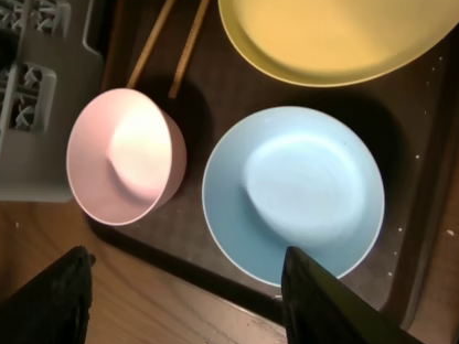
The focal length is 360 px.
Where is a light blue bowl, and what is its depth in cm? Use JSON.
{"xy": [294, 186], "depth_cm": 27.6}
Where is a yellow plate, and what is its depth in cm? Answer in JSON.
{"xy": [335, 13], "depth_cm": 27.3}
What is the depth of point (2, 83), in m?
0.460
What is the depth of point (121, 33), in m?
0.382
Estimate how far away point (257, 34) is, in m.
0.303
